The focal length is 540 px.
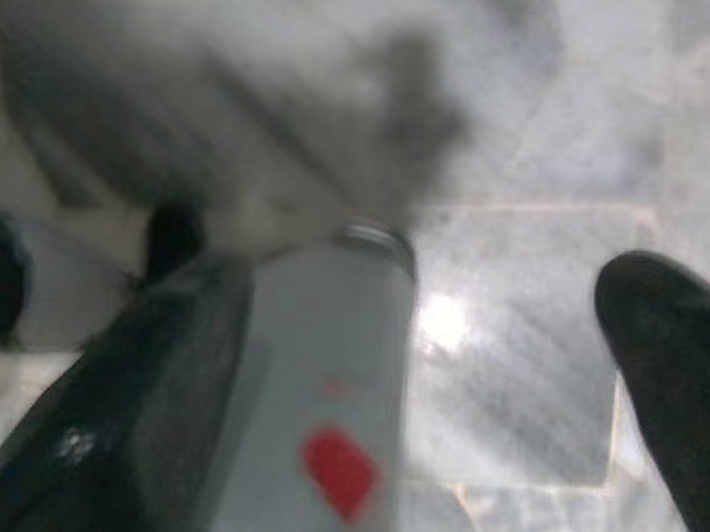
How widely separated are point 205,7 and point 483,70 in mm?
328

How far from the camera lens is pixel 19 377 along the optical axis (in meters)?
0.667

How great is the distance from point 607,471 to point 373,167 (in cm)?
43.2

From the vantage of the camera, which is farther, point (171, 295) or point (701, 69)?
point (701, 69)

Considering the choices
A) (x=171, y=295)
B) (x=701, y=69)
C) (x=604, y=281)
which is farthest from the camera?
(x=701, y=69)

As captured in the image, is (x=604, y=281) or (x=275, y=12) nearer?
(x=604, y=281)

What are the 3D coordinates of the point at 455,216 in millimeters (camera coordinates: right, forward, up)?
(113, 594, 56)

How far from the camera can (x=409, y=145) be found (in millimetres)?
595

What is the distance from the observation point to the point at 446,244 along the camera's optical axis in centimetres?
59.9

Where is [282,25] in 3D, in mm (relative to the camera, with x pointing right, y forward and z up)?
(-83, 605, 274)

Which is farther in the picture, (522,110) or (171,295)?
(522,110)

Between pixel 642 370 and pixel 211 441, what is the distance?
0.070 metres

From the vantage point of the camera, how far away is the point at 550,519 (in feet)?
2.031

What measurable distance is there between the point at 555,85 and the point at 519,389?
340 millimetres

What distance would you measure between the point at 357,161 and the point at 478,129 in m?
0.139

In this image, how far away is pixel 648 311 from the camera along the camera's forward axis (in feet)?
0.268

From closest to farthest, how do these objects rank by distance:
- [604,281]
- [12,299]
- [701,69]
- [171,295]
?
1. [171,295]
2. [604,281]
3. [12,299]
4. [701,69]

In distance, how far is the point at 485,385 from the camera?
612 millimetres

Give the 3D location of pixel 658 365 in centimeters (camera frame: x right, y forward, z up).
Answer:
(4.6, 8.0, -1.5)

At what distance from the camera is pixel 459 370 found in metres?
0.614

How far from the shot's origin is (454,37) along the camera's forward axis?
1.896 feet

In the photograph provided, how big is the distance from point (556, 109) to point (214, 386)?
576 millimetres

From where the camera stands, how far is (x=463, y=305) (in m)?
0.605
